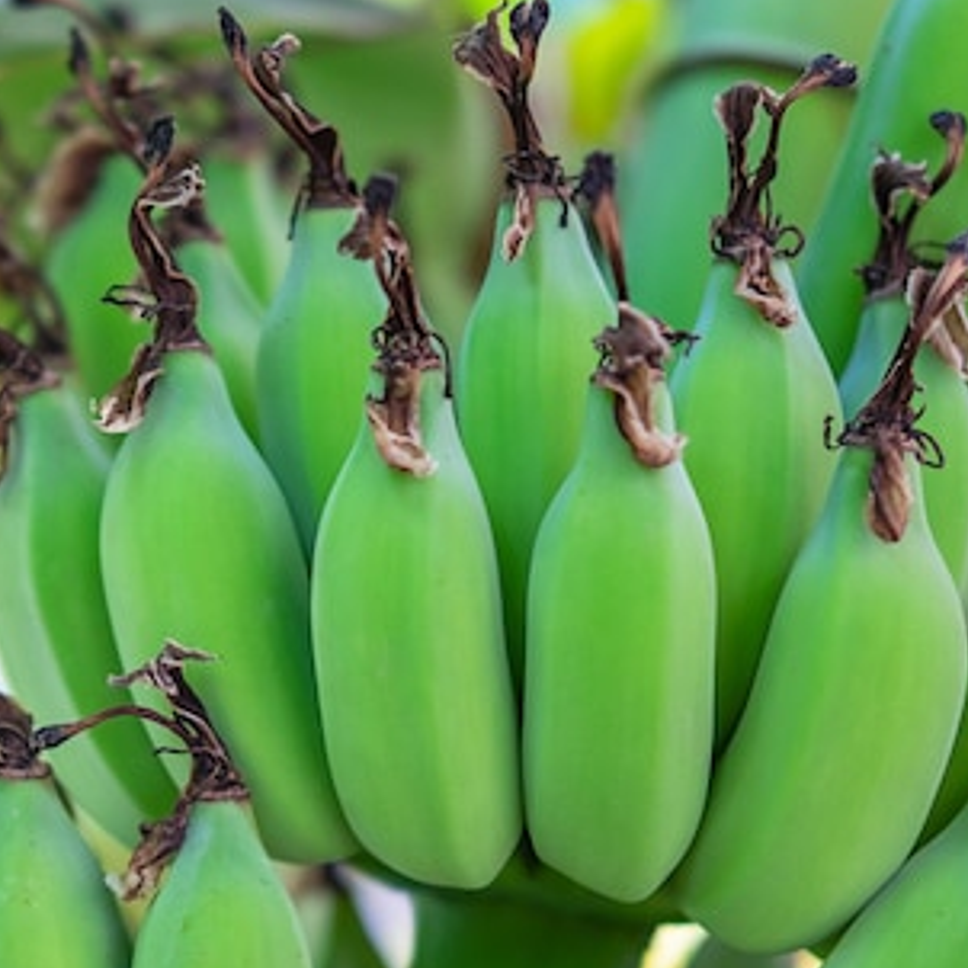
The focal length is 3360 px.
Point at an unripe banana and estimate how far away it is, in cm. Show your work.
Location: (216, 559)
Edge pixels: (158, 155), (299, 860)
Size in the image = sqrt((299 - 158)^2 + (860 - 155)^2) = 719 px
Real size ≈ 12.9 cm
Distance = focal length * real size / size in the image = 3360 * 12.9 / 719 = 60.3 cm
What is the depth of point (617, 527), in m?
0.563
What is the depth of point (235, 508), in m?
0.600
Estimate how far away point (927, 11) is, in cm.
64.1
